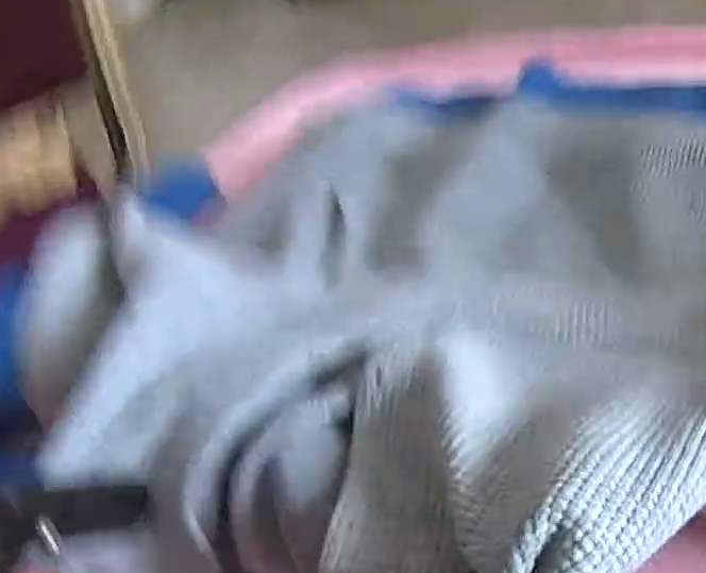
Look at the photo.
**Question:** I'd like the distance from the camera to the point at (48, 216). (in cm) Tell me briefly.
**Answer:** The camera is 53.5 centimetres from the point at (48, 216).

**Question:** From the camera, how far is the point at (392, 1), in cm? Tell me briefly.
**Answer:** Approximately 212.7 centimetres.

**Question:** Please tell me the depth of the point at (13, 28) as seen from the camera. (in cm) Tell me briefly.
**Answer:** The point at (13, 28) sits about 64.8 centimetres away.

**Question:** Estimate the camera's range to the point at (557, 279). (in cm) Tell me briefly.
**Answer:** Estimated at 31.2 centimetres.

